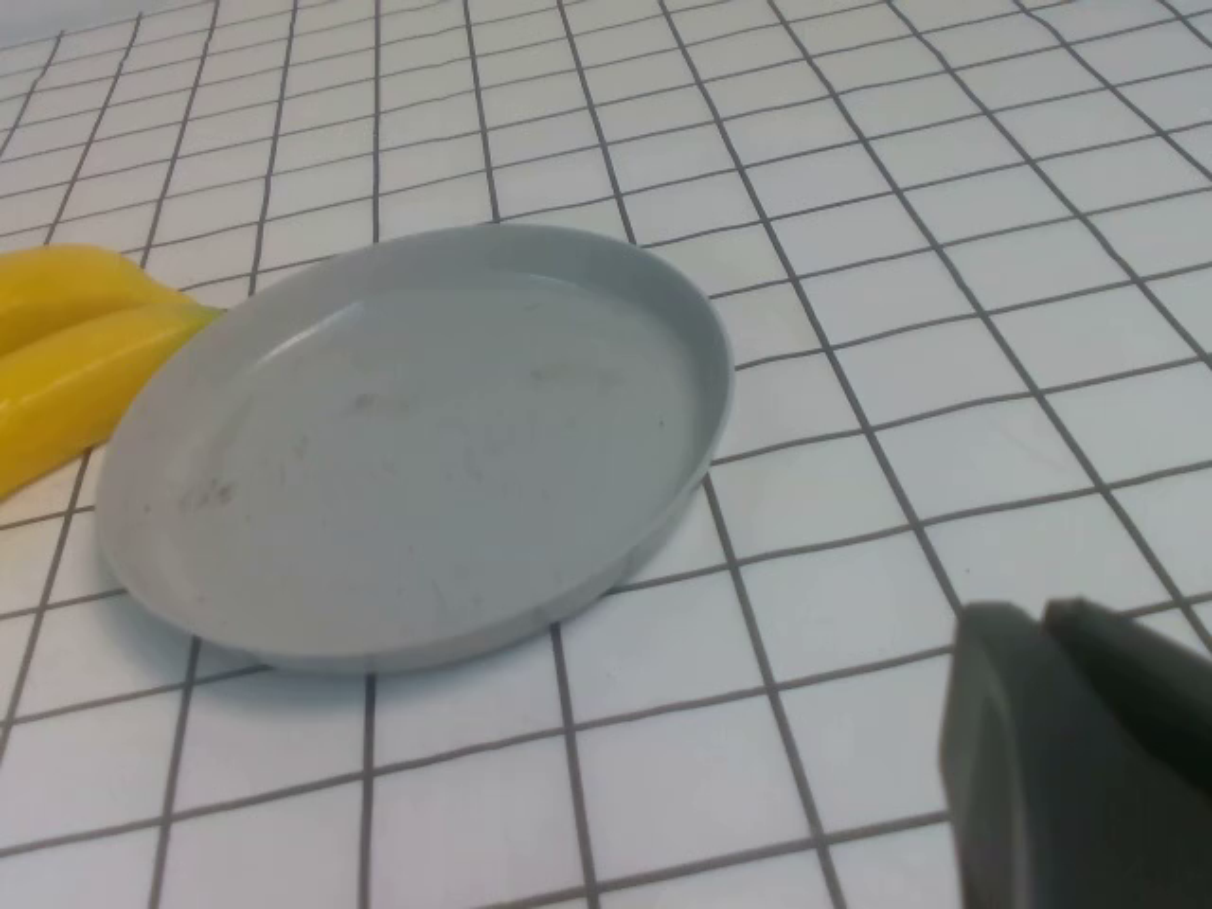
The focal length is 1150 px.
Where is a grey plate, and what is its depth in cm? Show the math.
Pixel: (417, 438)
Opposite edges: (99, 546), (731, 360)
Apparent size = sqrt((731 - 99)^2 + (546 - 360)^2) = 659 px
True size ≈ 18.8 cm
Distance from the camera = focal length * true size / apparent size = 1150 * 18.8 / 659 = 32.8 cm
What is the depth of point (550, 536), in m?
0.318
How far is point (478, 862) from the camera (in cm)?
25.4
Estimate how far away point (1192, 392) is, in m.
0.321
